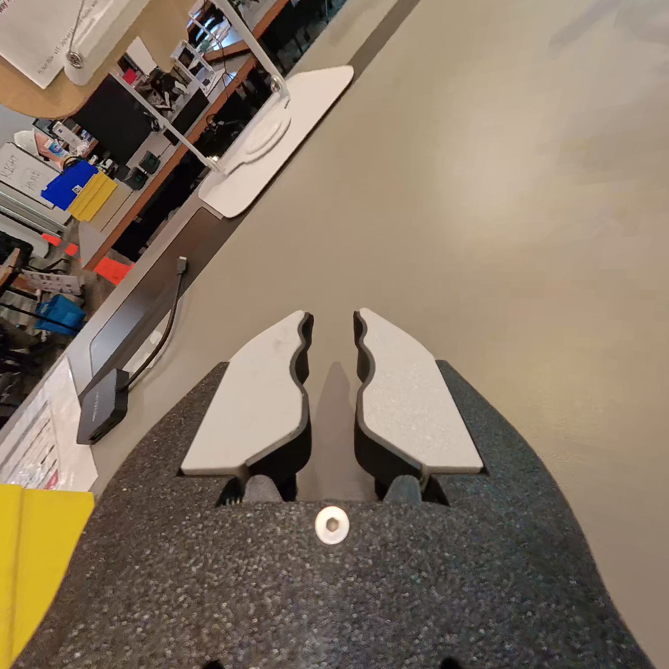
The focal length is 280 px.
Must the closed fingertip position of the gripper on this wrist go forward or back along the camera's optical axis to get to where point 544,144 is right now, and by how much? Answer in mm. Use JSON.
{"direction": "forward", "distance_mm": 21}

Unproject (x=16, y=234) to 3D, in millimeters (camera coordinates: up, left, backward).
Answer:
(1671, 5328, -4698)

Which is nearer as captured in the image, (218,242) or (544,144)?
(544,144)

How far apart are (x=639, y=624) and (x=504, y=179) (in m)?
0.200

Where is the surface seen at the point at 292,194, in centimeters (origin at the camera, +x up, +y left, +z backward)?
(14.3, 4.3, -28.7)

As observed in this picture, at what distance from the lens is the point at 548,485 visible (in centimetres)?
5.9

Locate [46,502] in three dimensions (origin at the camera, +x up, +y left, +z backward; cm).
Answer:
(-12.9, 22.1, -21.6)

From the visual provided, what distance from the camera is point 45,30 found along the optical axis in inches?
10.10

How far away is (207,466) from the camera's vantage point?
0.207 ft

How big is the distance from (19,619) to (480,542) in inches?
10.17

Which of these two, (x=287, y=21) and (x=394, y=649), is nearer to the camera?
(x=394, y=649)

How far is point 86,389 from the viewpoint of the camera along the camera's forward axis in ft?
1.148

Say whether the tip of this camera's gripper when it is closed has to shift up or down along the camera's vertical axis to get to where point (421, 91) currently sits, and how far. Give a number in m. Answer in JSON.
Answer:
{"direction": "up", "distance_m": 0.202}

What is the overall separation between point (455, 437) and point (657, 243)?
5.30 inches

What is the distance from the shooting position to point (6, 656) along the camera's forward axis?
0.142 m

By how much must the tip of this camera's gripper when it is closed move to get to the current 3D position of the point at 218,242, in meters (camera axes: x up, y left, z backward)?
(0.096, 0.133, -0.181)

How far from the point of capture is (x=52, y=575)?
0.182 meters

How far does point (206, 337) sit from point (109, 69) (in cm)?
29.2

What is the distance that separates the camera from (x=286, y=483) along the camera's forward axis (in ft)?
0.530

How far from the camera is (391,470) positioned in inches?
2.71

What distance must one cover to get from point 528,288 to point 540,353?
34 mm

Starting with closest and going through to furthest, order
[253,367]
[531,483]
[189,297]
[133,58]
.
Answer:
[531,483]
[253,367]
[189,297]
[133,58]

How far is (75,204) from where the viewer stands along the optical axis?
1.493m

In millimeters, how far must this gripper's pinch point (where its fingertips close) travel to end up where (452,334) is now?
64

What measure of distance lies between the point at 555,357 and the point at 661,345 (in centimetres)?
3.2

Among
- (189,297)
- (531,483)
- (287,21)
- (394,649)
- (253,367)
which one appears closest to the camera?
(394,649)
